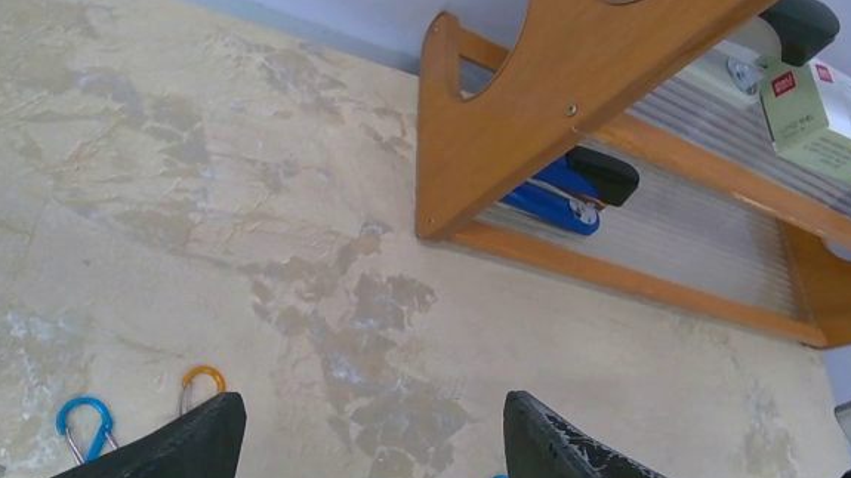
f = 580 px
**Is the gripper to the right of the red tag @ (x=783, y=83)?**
No

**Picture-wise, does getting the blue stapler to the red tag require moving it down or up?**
Up

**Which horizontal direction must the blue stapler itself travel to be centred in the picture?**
Left

